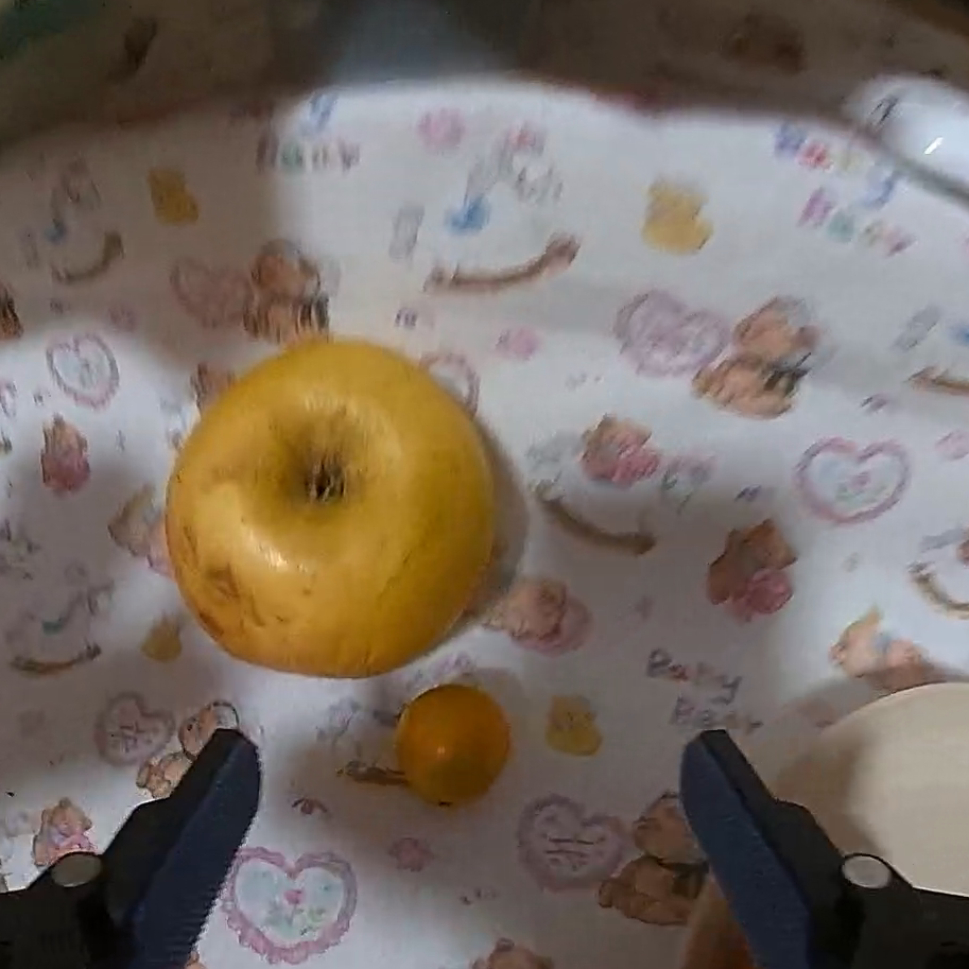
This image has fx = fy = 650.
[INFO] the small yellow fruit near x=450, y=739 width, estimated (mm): 28
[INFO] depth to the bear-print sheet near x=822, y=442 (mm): 164
